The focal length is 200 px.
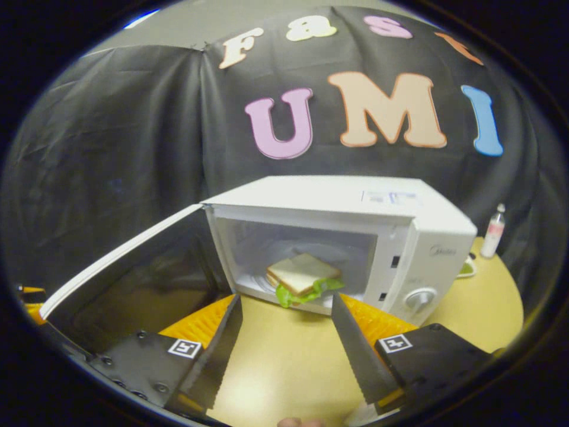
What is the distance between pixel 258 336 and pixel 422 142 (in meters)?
0.741

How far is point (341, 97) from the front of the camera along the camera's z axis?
0.521 meters

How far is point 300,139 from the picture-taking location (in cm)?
64.2

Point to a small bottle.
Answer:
(493, 230)

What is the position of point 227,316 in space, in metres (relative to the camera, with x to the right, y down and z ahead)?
(-0.037, 0.075, 0.103)

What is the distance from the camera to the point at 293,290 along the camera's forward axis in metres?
0.313

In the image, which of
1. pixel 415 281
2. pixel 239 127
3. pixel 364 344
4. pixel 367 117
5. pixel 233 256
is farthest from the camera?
pixel 239 127

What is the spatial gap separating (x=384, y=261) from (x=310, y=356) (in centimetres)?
22.0

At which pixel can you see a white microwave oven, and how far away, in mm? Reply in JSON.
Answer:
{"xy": [425, 237], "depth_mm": 159}

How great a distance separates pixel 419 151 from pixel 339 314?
616 mm

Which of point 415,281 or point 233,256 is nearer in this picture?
point 415,281

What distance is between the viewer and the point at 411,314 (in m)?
0.193

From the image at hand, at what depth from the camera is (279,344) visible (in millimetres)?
269

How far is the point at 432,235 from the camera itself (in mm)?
154

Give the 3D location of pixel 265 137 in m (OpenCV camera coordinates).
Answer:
(-0.073, -0.329, 0.675)

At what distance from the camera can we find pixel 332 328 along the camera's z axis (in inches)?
11.38

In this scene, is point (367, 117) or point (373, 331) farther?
point (367, 117)

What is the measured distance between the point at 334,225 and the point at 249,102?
0.677 m

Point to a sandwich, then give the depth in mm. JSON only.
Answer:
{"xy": [301, 278], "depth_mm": 333}

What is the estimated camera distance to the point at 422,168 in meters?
0.490
